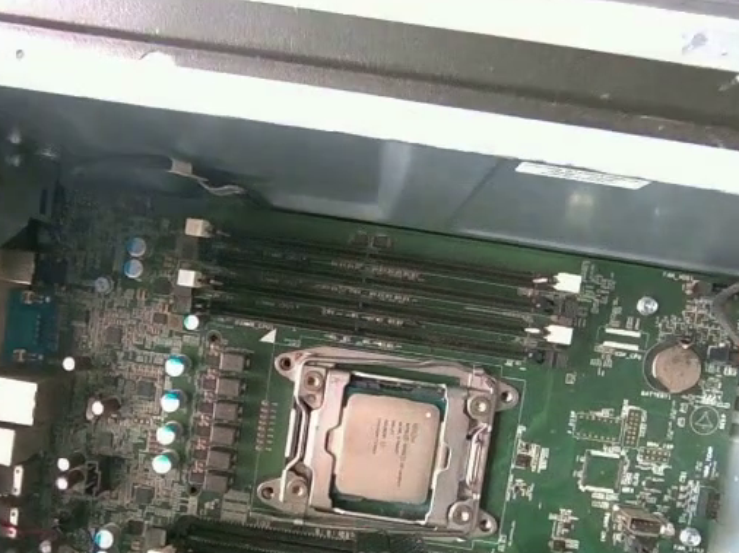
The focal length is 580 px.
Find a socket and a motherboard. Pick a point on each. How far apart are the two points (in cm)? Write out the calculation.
Socket: pixel (313, 463), depth: about 24.4 cm
Motherboard: pixel (589, 463), depth: about 25.0 cm
Offset across the image: about 11.9 cm
Depth offset = 25.0 - 24.4 = 0.6 cm
Straight-line distance = sqrt(offset across the image^2 + depth offset^2) = sqrt(11.9^2 + 0.6^2) = 11.9 cm
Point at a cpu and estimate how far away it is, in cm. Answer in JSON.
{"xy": [387, 444], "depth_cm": 24.2}
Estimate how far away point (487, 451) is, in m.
0.246
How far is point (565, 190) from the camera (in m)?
0.158
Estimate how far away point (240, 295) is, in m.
0.248
